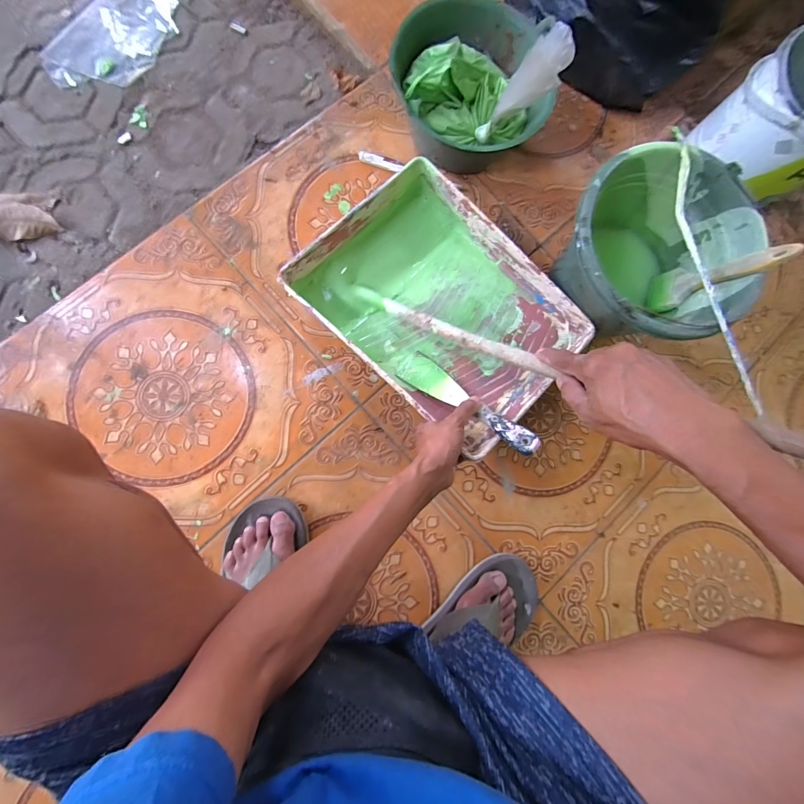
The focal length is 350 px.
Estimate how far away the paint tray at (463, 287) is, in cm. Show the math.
Opposite edges: (345, 214), (538, 400)
True size across the view ≈ 38.9 cm
Apparent size = √((538 - 345)² + (400 - 214)²) = 268 px
Depth = focal length · true size / apparent size = 350 · 38.9 / 268 = 50.8 cm
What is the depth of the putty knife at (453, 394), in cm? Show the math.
Opposite edges: (401, 361), (539, 446)
True size across the view ≈ 21.1 cm
Apparent size = √((539 - 401)² + (446 - 361)²) = 162 px
Depth = focal length · true size / apparent size = 350 · 21.1 / 162 = 45.6 cm
